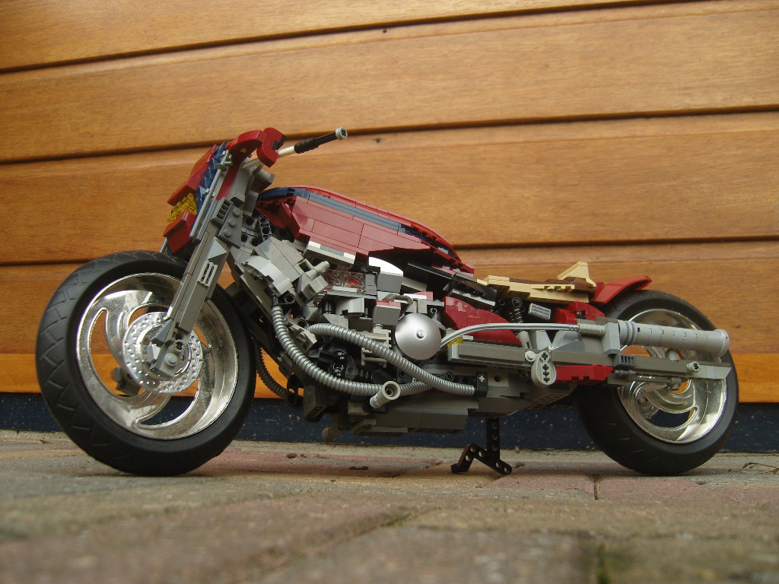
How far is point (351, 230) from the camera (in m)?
0.518
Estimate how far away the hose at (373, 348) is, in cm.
50.3
